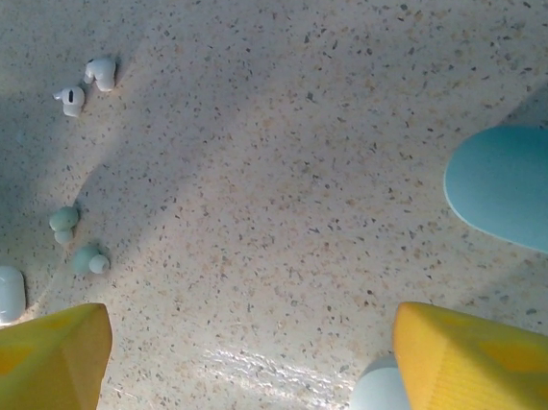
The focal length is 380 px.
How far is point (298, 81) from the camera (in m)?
0.198
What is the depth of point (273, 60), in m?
0.205
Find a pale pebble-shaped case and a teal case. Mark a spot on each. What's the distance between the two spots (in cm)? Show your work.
Pale pebble-shaped case: pixel (378, 390), depth ≈ 14.4 cm
Teal case: pixel (504, 184), depth ≈ 13.0 cm
Offset in the image plane ≈ 8.9 cm
Depth offset = 14.4 − 13.0 = 1.4 cm
Total distance = √(offset in the image plane² + depth offset²) = √(8.9² + 1.4²) = 9.0 cm
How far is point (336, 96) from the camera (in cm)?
18.7
